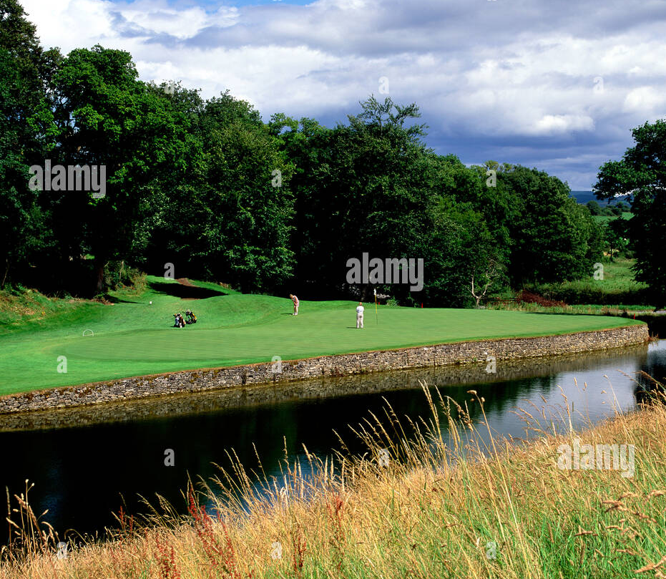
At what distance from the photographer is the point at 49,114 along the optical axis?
40.8m

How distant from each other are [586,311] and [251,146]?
32.0 meters

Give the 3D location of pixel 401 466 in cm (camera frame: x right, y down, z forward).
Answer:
(81, 207, 776)

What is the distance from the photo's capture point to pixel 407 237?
54.7 m

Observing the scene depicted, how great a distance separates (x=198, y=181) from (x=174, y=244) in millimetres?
8880

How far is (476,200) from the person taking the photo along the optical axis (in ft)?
259

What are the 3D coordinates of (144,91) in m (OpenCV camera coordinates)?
(-12.16, -12.87, 44.97)

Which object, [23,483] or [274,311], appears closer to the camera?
[23,483]

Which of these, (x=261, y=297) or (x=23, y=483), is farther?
(x=261, y=297)

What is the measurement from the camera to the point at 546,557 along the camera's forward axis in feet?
13.5

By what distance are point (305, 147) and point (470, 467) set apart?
203 ft

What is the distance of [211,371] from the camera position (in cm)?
2516

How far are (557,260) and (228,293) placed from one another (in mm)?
38837

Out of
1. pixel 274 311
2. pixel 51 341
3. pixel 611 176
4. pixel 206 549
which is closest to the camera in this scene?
pixel 206 549

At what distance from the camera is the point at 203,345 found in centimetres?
3054

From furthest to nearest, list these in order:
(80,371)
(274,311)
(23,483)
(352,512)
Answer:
(274,311), (80,371), (23,483), (352,512)

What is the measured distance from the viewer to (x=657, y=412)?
29.6 ft

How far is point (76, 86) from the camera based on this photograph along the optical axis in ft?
137

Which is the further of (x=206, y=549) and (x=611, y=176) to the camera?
(x=611, y=176)

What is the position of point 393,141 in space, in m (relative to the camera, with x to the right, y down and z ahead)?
(5.16, -12.46, 56.49)

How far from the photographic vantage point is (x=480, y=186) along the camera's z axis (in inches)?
3098

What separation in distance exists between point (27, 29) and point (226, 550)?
58111mm

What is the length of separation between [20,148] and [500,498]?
37563 mm
